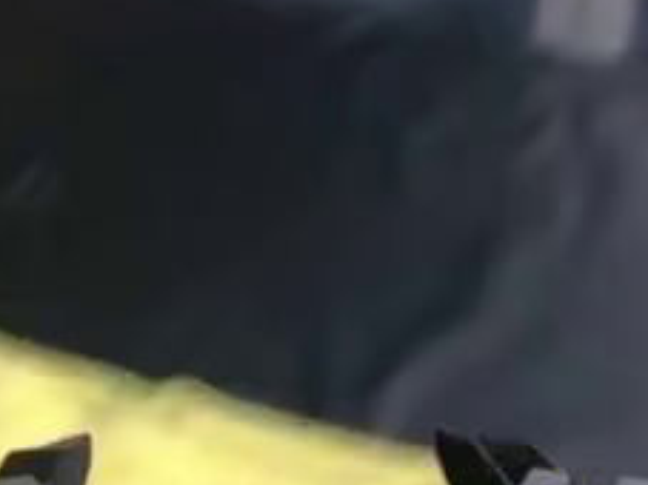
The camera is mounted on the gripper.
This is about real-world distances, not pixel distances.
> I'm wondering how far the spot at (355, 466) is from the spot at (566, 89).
274 mm
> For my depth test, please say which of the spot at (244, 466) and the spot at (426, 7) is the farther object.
the spot at (426, 7)
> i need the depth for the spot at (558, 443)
341 mm
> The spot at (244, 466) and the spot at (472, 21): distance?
2069 mm
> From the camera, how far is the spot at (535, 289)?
399 mm
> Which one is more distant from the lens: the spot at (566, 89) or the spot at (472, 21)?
the spot at (472, 21)
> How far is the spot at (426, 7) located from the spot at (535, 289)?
2031 mm
